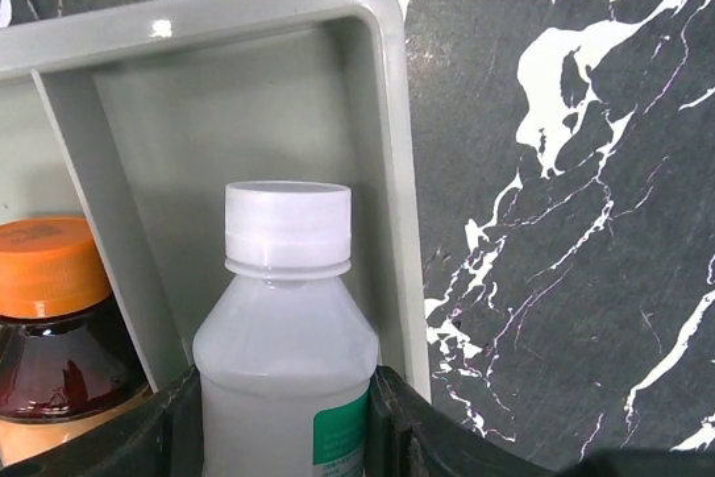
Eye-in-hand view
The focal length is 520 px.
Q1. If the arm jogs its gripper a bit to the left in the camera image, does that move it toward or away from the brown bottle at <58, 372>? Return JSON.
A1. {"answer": "toward"}

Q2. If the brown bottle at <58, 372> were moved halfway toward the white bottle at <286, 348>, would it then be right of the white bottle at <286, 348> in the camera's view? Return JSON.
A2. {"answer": "no"}

